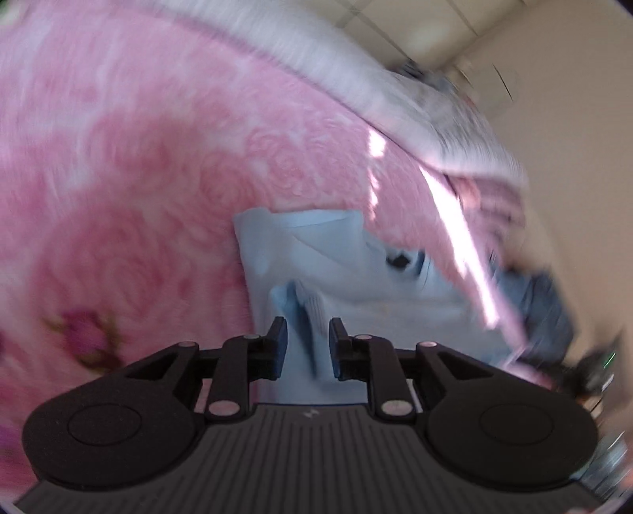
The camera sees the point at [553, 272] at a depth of 39.0 inches.
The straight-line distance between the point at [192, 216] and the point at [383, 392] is 8.5 inches.
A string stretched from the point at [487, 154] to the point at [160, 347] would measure 44.6 inches.
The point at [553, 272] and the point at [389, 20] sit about 68.7 inches from each other.
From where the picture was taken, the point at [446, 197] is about 35.0 inches away.
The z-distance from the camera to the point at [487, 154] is 35.7 inches.
